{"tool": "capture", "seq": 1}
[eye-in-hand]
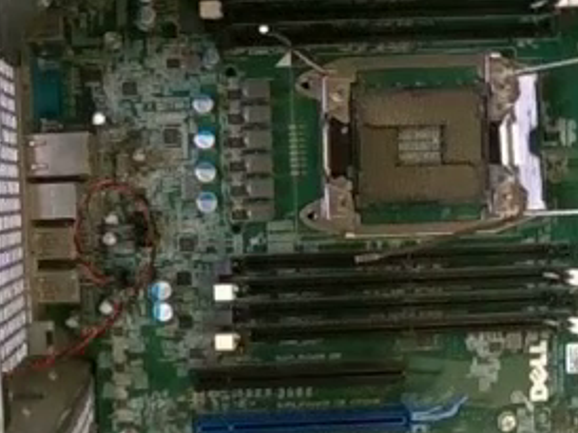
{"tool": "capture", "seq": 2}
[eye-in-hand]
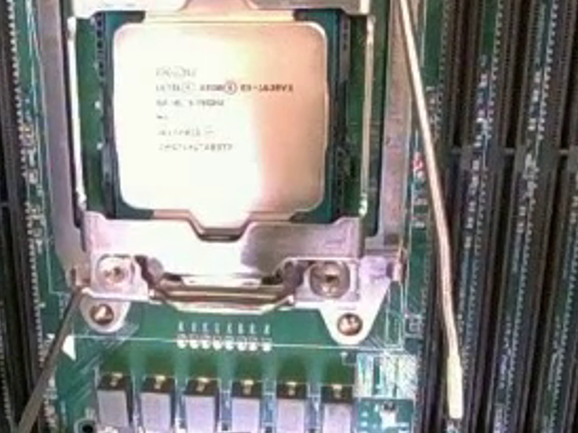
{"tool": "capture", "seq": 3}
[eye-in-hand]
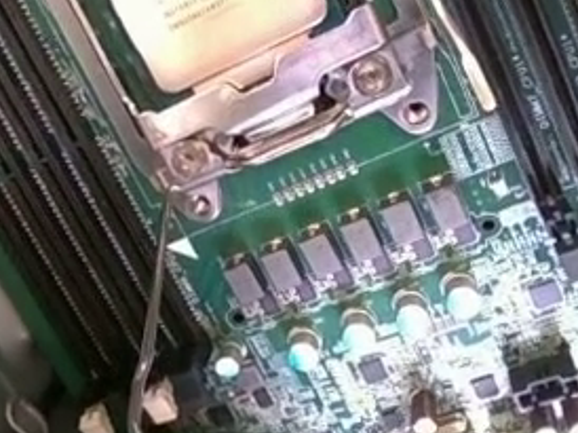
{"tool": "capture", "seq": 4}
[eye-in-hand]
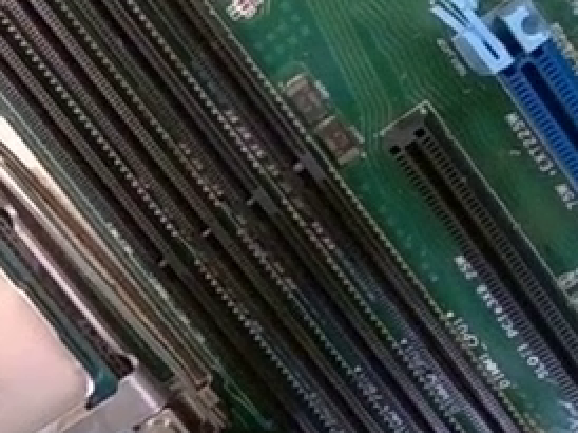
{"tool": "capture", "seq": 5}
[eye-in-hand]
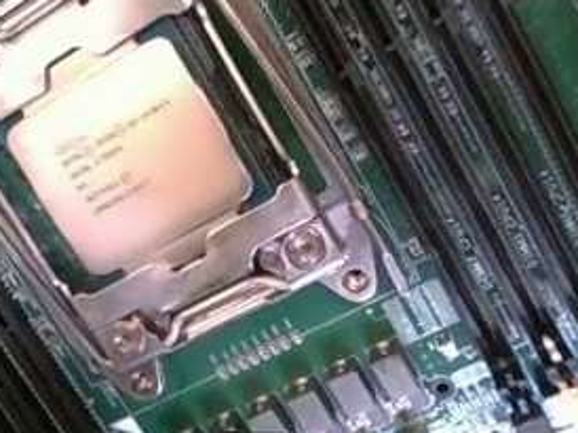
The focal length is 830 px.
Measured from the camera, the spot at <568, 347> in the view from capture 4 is 5.6 in away.
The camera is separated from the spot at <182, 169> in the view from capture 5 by 6.8 in.
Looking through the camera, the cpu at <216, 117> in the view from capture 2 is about 6.6 in away.
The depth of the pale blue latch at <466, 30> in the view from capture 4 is 4.9 in.
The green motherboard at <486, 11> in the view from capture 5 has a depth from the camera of 6.5 in.
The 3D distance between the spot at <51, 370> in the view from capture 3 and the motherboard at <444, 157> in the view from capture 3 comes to 4.9 in.
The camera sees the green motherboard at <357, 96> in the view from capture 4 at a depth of 5.7 in.
